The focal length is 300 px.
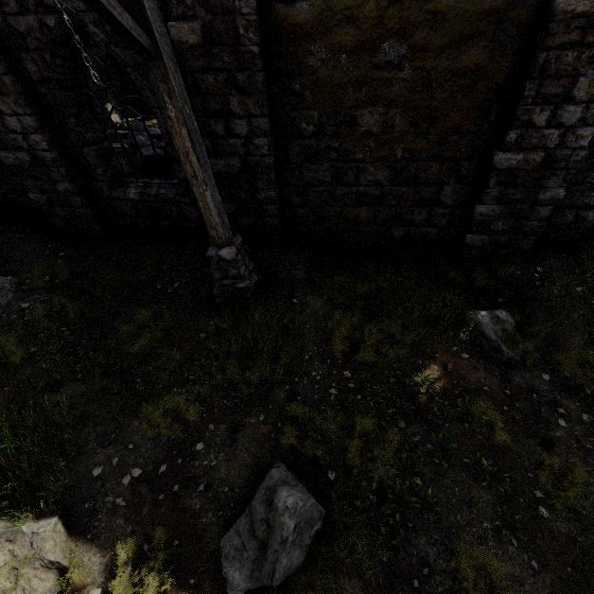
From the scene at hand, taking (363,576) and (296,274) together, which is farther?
(296,274)

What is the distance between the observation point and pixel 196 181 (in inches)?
179

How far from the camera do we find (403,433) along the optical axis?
4.45 metres

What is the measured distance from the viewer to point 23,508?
3460mm

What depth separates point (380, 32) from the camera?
4531 millimetres

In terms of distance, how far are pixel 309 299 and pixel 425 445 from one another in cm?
305

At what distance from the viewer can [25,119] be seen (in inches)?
234

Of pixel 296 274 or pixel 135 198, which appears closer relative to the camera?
pixel 296 274

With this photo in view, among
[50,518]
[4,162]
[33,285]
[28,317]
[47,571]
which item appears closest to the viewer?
[47,571]

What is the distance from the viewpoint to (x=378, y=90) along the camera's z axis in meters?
5.04

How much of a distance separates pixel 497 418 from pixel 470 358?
1.09 metres

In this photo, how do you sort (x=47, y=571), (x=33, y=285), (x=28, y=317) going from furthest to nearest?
1. (x=33, y=285)
2. (x=28, y=317)
3. (x=47, y=571)

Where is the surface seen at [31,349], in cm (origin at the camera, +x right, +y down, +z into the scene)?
(-442, 88, 505)

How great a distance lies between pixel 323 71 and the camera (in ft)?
16.3

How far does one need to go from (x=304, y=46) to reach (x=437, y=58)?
207 cm

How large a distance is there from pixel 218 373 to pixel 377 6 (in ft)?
19.4

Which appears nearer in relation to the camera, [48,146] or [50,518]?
[50,518]

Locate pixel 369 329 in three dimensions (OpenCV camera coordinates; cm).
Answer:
(128, 58, 536)

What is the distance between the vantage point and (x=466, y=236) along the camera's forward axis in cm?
632

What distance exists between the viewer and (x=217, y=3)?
14.2 feet

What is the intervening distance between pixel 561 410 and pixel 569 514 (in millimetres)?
1415

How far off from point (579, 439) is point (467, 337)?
1979 millimetres

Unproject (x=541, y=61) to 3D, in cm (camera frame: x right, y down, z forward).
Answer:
(346, -332, 426)
